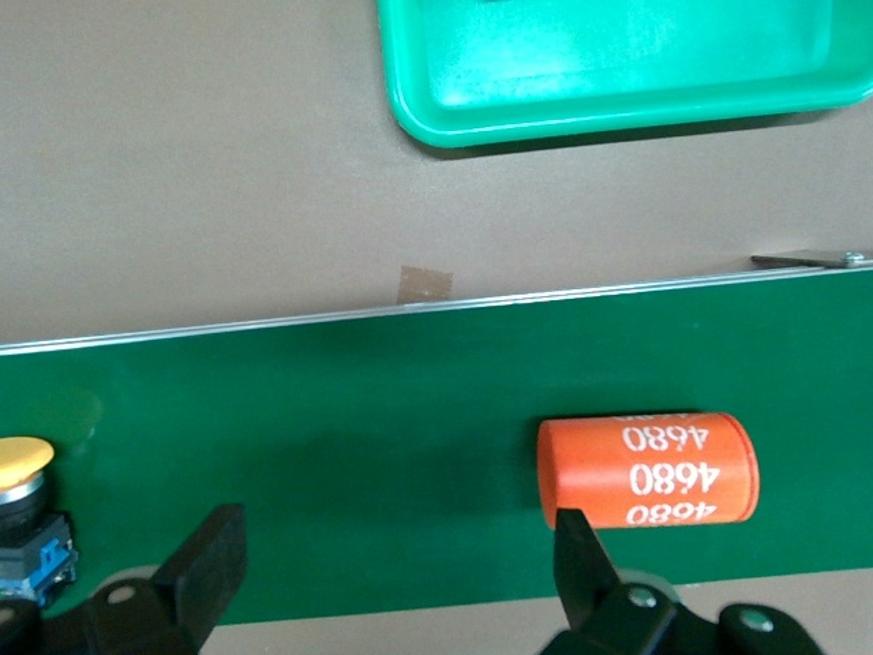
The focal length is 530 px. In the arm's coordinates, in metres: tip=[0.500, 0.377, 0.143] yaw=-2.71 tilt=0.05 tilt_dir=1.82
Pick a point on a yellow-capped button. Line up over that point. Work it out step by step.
Yellow-capped button: at (25, 456)
Where the gripper would land: (416, 431)
Offset right in the image ≈ -0.173 m
Offset up in the image ≈ -0.005 m
Image right, in the arm's axes = (cos(yaw), sin(yaw)) = (cos(-2.71), sin(-2.71)) = (-0.908, -0.418)
Image up, in the arm's axes = (-sin(yaw), cos(yaw)) = (0.418, -0.908)
Move = offset right · image right + offset up · image up = -0.173 · (-0.908, -0.418) + (-0.005) · (0.418, -0.908) = (0.155, 0.077) m
New position = tip + move = (0.500, 0.377) + (0.155, 0.077) = (0.655, 0.454) m
Length of the move = √(0.155² + 0.077²) = 0.173 m
Lined up before moving (within 0.02 m)? 0.173 ≥ 0.02, so no
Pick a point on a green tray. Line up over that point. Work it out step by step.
Green tray: at (480, 71)
Where the gripper would land: (416, 431)
Offset right in the image ≈ 0.034 m
Offset up in the image ≈ 0.175 m
Image right, in the arm's axes = (cos(yaw), sin(yaw)) = (cos(-2.71), sin(-2.71)) = (-0.908, -0.418)
Image up, in the arm's axes = (-sin(yaw), cos(yaw)) = (0.418, -0.908)
Move = offset right · image right + offset up · image up = 0.034 · (-0.908, -0.418) + 0.175 · (0.418, -0.908) = (0.042, -0.173) m
New position = tip + move = (0.500, 0.377) + (0.042, -0.173) = (0.542, 0.204) m
Length of the move = √(0.042² + (-0.173)²) = 0.178 m
Lined up before moving (within 0.02 m)? 0.178 ≥ 0.02, so no
